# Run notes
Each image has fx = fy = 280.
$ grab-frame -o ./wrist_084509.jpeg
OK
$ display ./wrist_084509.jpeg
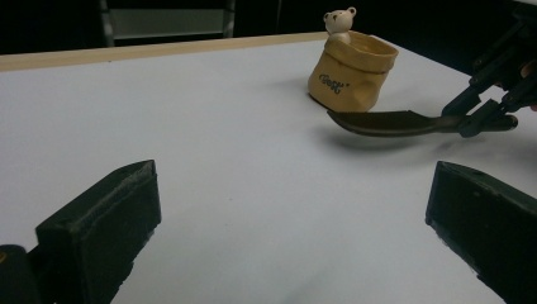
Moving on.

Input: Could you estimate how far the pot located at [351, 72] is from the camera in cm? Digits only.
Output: 29.0
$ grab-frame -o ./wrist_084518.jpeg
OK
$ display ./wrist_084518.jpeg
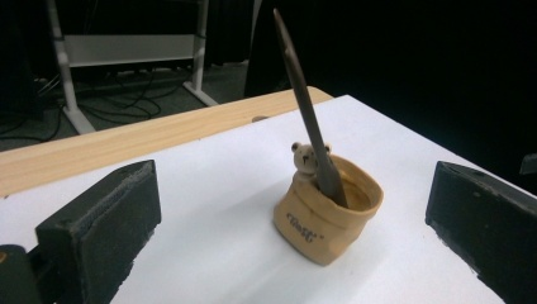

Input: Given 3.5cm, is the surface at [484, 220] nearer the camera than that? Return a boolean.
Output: false
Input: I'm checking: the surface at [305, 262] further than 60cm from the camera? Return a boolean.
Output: false
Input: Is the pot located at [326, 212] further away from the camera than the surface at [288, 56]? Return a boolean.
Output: true
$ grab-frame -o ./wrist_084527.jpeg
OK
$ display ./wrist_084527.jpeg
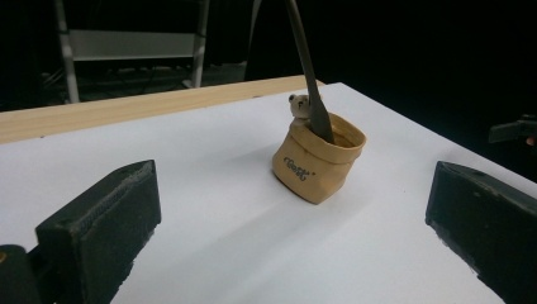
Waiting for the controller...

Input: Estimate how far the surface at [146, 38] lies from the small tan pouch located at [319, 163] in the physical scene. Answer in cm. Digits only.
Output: 159.5
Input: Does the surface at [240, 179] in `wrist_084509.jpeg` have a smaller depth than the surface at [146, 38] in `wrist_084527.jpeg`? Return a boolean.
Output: true
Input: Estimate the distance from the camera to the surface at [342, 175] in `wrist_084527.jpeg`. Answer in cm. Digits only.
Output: 28.5
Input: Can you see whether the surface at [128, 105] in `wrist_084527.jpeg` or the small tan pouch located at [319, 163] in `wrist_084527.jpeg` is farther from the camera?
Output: surface at [128, 105] in `wrist_084527.jpeg`
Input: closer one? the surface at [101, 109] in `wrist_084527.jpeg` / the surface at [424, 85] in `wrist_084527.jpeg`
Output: surface at [101, 109] in `wrist_084527.jpeg`
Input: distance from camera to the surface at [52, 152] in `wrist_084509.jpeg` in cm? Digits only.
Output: 20.3
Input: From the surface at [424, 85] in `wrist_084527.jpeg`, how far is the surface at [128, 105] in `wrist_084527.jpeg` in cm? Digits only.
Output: 117.8
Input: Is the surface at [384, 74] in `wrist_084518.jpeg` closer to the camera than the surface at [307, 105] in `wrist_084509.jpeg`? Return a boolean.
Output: false
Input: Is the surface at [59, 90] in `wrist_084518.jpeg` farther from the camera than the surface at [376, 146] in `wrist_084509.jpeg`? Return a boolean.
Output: true
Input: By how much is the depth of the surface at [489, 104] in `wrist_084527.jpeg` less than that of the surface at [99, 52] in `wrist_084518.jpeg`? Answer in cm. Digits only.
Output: 35.4
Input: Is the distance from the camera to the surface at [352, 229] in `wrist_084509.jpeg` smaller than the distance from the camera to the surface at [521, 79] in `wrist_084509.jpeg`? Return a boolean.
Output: true
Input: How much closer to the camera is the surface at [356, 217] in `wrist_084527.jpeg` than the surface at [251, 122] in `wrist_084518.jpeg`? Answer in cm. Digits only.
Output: 17.2
